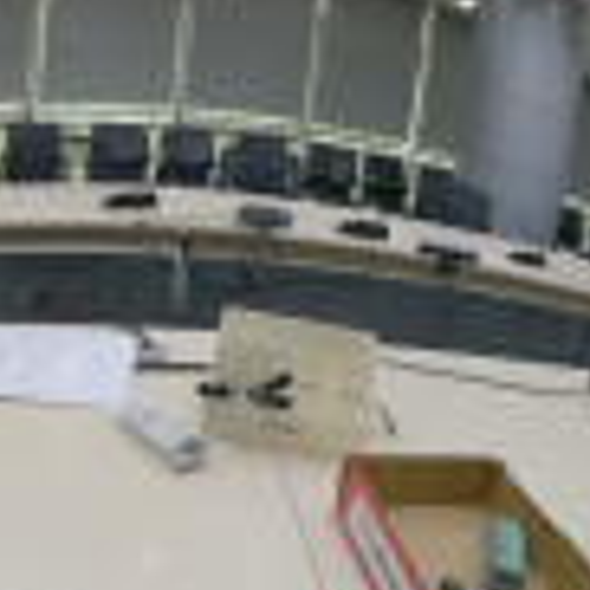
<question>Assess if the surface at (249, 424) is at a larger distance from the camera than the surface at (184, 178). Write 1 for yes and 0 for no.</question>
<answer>0</answer>
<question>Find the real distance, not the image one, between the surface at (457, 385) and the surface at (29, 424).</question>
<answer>744 mm</answer>
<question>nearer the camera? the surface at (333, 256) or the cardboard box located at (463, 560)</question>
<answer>the cardboard box located at (463, 560)</answer>
